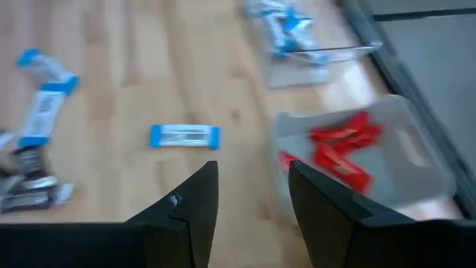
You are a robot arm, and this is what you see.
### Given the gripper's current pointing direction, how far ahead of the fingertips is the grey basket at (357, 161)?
roughly 22 centimeters

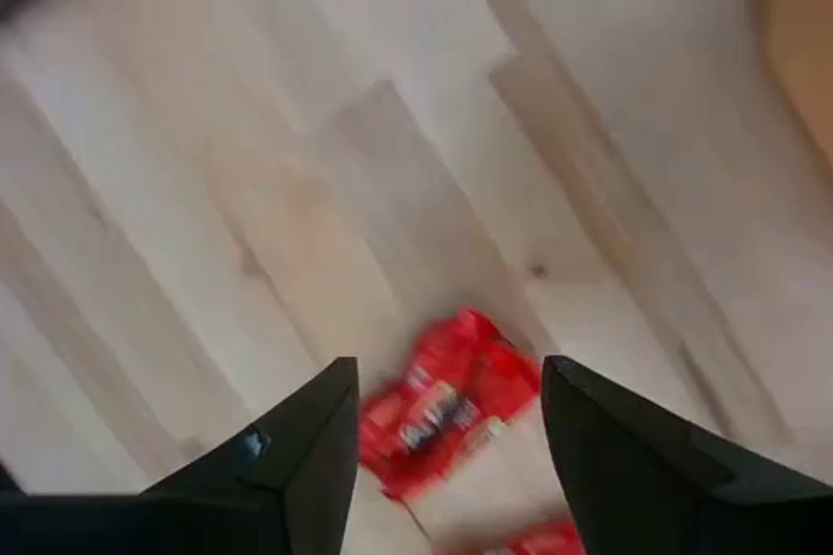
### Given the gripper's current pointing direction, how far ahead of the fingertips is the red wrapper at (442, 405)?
roughly 9 centimeters

